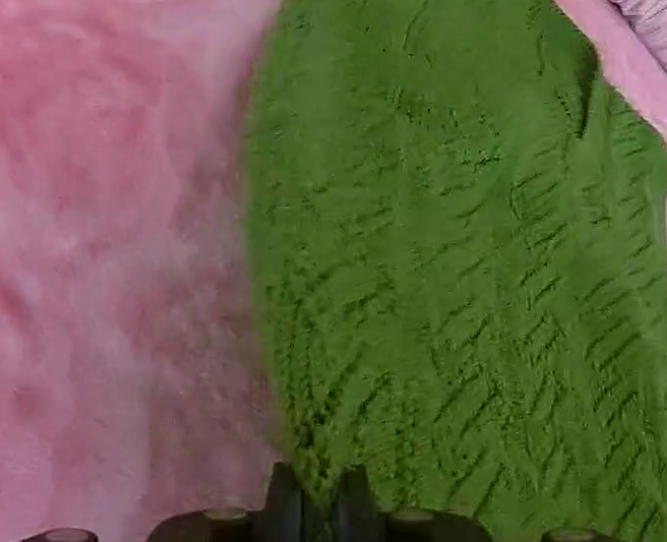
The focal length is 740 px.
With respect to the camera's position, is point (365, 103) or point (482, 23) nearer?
point (365, 103)

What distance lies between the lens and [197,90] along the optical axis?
0.28 metres

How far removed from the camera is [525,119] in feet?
1.33

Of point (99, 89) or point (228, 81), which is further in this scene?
point (228, 81)

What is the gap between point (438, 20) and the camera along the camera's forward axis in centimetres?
39.9

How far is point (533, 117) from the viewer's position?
41.2 centimetres

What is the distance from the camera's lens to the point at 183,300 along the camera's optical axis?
0.23m

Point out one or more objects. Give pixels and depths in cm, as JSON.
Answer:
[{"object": "green knit", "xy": [464, 226], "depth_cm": 32.2}]

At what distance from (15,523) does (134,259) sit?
0.09 m

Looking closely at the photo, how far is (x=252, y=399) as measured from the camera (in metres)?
0.23

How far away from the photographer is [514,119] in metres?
0.40

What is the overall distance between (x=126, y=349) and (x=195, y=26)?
0.16 meters

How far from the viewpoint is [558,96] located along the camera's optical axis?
1.447 ft

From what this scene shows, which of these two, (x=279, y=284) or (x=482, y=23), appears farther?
(x=482, y=23)

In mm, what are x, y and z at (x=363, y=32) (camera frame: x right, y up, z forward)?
(15, 118, 350)

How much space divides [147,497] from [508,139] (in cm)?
27.2

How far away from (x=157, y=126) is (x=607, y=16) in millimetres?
618

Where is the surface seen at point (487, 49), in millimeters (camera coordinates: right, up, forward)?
(91, 132, 416)
